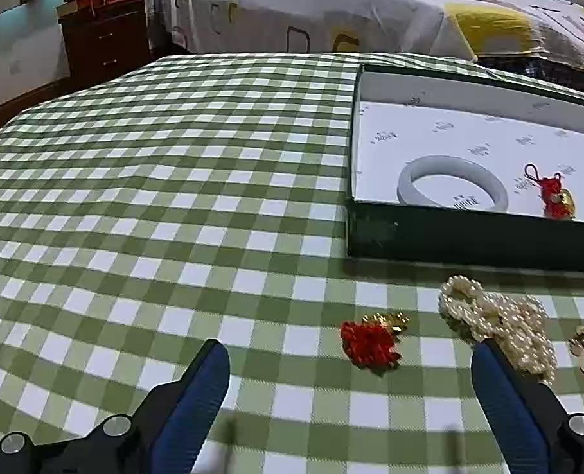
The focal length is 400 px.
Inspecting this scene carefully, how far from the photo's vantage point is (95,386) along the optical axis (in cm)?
14.3

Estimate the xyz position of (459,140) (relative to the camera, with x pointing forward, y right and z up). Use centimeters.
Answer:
(28.0, 12.8, 7.6)

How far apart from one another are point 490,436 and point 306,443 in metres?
0.068

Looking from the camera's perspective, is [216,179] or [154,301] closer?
[154,301]

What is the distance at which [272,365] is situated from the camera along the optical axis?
151 mm

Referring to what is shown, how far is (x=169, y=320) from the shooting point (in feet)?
0.554

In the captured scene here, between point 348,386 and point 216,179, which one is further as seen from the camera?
point 216,179

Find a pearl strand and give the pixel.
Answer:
(500,322)

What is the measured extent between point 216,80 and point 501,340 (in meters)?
0.365

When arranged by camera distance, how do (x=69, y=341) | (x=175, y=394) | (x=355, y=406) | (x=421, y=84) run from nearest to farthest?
(x=175, y=394) < (x=355, y=406) < (x=69, y=341) < (x=421, y=84)

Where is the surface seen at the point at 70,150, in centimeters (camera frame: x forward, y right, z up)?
(30.2, -19.6, 7.4)

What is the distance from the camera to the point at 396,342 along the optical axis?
0.155 m

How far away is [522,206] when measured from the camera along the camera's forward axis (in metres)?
0.217

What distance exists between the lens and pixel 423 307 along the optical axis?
167 millimetres

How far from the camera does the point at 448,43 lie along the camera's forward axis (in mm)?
494

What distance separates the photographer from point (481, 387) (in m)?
0.098

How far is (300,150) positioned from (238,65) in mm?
205

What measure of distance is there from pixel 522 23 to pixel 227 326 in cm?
68.5
